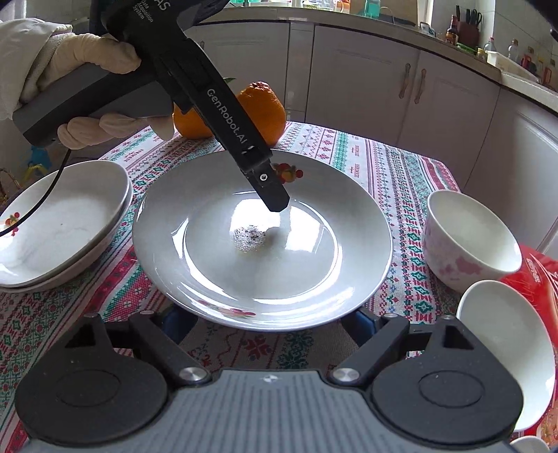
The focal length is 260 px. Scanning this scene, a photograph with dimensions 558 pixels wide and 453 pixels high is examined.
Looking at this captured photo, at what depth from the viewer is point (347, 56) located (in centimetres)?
72.7

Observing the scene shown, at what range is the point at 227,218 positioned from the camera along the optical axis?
0.186 meters

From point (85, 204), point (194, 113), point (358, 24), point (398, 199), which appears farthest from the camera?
point (358, 24)

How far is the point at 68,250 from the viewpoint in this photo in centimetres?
19.1

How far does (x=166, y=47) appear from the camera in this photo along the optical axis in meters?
0.104

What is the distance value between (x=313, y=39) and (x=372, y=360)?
99.5 cm

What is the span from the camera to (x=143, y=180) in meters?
0.288

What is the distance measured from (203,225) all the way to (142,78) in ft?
0.369

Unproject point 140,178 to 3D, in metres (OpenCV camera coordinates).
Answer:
(-0.162, -0.076, 0.291)

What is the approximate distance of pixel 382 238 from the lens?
0.513 feet

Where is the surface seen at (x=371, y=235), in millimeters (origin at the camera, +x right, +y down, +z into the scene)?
(68, -2, 167)

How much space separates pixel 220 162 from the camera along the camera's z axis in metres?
0.194

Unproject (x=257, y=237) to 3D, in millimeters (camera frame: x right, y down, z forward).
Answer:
(-9, -2, 182)

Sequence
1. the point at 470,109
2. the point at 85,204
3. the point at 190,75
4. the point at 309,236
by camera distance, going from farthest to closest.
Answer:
the point at 470,109, the point at 85,204, the point at 309,236, the point at 190,75

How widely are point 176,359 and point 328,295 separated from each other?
10.5 cm

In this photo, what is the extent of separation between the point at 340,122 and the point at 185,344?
0.983 meters

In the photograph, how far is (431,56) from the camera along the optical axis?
2.020 ft

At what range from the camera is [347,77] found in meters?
0.785

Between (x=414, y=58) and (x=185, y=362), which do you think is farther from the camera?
(x=414, y=58)

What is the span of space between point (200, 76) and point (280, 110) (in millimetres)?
240

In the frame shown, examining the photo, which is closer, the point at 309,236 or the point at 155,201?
the point at 155,201

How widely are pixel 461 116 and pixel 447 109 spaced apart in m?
0.067

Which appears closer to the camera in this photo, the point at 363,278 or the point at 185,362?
the point at 185,362
